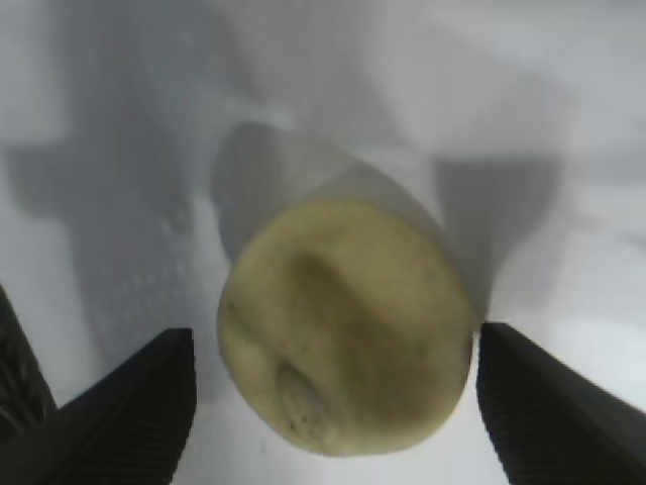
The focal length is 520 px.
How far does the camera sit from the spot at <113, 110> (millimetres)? Roughly 146 mm.
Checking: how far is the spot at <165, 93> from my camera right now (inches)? 5.5 in.
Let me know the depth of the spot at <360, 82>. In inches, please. The depth is 4.9 in.
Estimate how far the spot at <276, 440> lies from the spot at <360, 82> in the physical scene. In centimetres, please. About 11.7 cm apart.
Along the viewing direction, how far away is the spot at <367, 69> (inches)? The depth is 4.8 in.
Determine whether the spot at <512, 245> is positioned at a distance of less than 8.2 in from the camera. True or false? True
